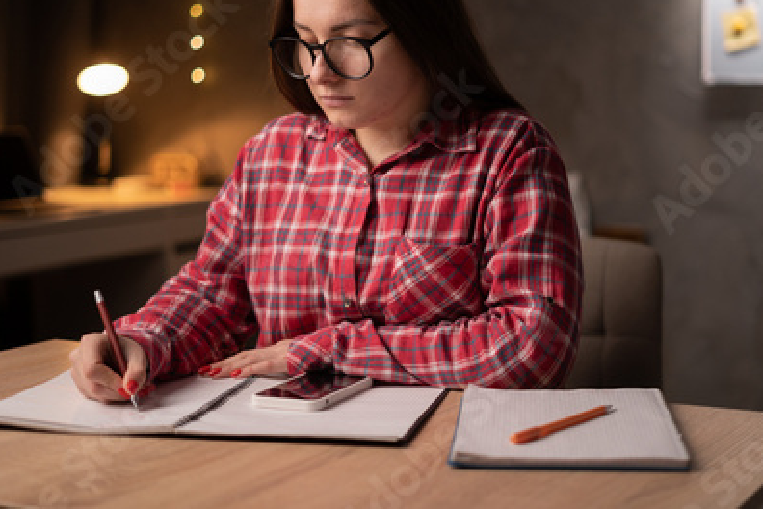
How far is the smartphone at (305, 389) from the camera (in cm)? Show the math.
Opposite edges: (258, 391), (363, 391)
Actual size across the view ≈ 11.2 cm
Apparent size = 363 - 258 = 105 px
Focal length ≈ 1150 px
Depth = focal length * actual size / apparent size = 1150 * 11.2 / 105 = 122.7 cm
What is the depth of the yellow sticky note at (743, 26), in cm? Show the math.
Opposite edges: (741, 5), (741, 51)
Actual size across the view ≈ 11.6 cm
Apparent size = 51 - 5 = 46 px
Depth = focal length * actual size / apparent size = 1150 * 11.6 / 46 = 290.0 cm
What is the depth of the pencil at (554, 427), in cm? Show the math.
Opposite edges: (509, 442), (612, 407)
Actual size across the view ≈ 10.2 cm
Apparent size = sqrt((612 - 509)^2 + (442 - 407)^2) = 109 px
Depth = focal length * actual size / apparent size = 1150 * 10.2 / 109 = 107.6 cm
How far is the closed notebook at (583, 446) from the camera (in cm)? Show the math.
Opposite edges: (453, 435), (684, 440)
Actual size across the view ≈ 21.7 cm
Apparent size = sqrt((684 - 453)^2 + (440 - 435)^2) = 231 px
Depth = focal length * actual size / apparent size = 1150 * 21.7 / 231 = 108.0 cm
